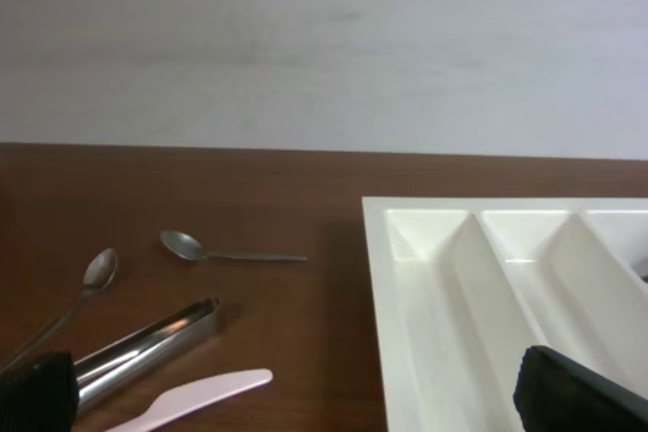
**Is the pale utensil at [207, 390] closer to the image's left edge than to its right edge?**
Yes

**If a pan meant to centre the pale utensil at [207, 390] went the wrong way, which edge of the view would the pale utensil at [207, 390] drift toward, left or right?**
Left

